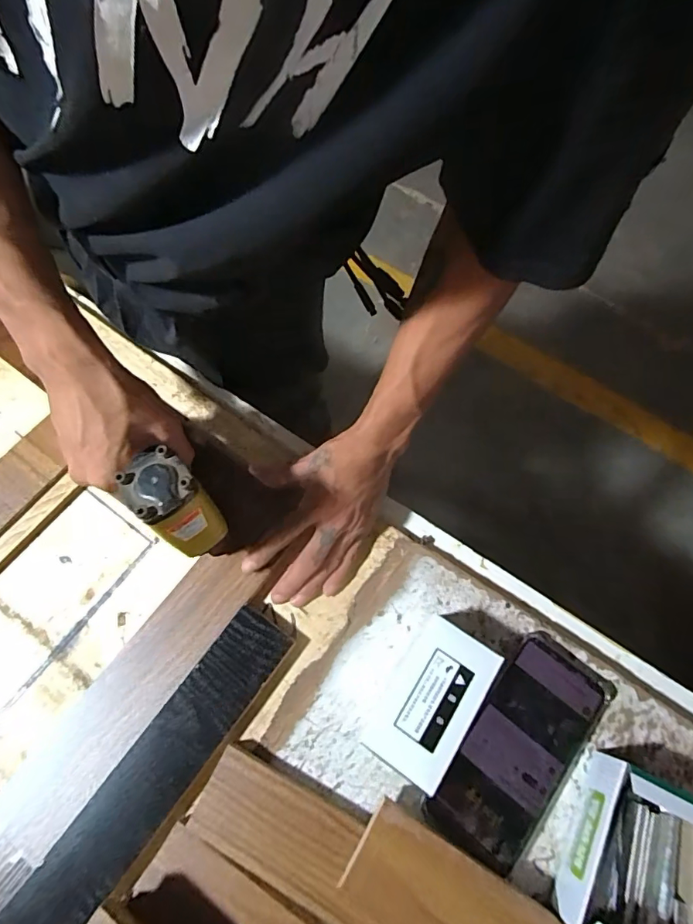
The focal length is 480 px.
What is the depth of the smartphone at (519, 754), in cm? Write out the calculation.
Edges: (574, 656), (459, 848)
True size across the view: about 17.7 cm
Size in pixels = sqrt((574 - 459)^2 + (848 - 656)^2) = 224 px
Distance = focal length * true size / size in pixels = 480 * 17.7 / 224 = 37.9 cm
